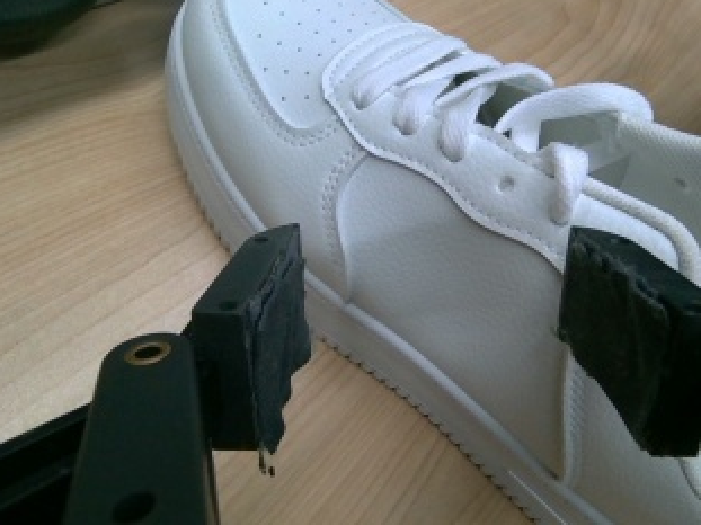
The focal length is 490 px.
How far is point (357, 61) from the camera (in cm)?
14.9
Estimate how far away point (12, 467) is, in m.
0.060
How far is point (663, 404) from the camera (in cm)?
7.4
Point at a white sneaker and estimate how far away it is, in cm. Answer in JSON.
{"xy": [359, 131], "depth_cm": 13.9}
